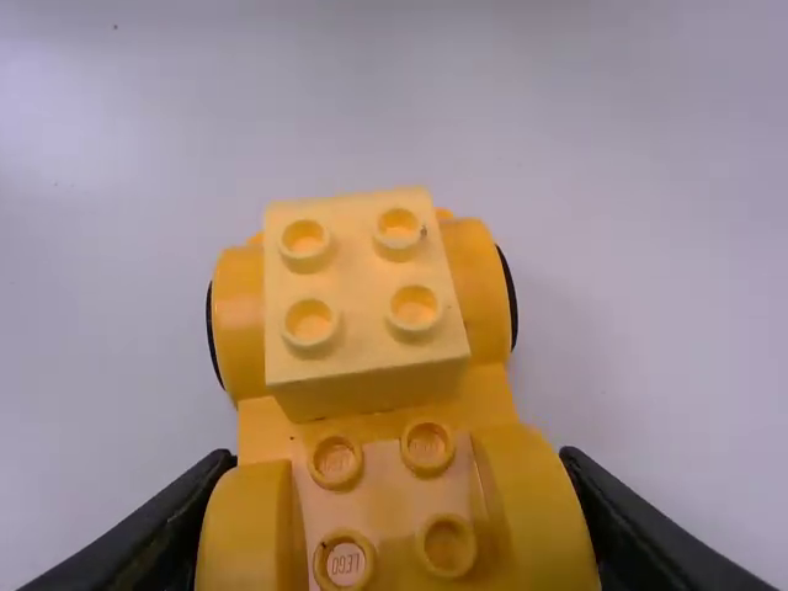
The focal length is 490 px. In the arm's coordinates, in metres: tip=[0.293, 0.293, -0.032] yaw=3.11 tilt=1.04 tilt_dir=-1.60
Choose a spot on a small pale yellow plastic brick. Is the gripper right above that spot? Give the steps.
Small pale yellow plastic brick: pixel (360, 288)
Going straight down, the gripper lands at: (399, 478)
Offset right in the image ≈ -0.007 m
Offset up in the image ≈ 0.023 m
Image right, in the arm's axes = (cos(yaw), sin(yaw)) = (cos(3.11), sin(3.11)) = (-1.000, 0.032)
Image up, in the arm's axes = (-sin(yaw), cos(yaw)) = (-0.032, -1.000)
Move = offset right × image right + offset up × image up = -0.007 × (-1.000, 0.032) + 0.023 × (-0.032, -1.000) = (0.006, -0.023) m
New position = tip + move = (0.293, 0.293) + (0.006, -0.023) = (0.299, 0.270) m
Length of the move = √(0.006² + (-0.023)²) = 0.024 m
Lined up (within 0.02 m)? 0.024 ≥ 0.02, so no
